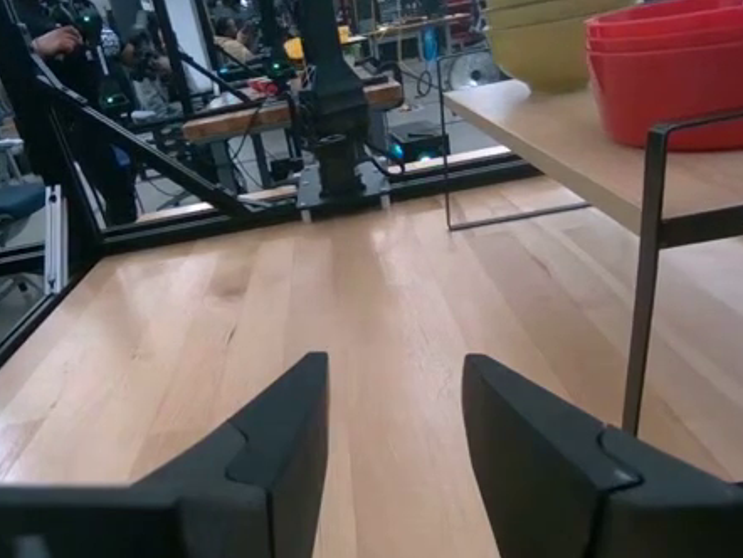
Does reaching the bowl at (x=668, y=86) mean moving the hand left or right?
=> right
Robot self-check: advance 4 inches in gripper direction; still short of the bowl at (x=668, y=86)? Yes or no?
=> Yes
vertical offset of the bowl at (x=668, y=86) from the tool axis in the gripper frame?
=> 2.4 inches up
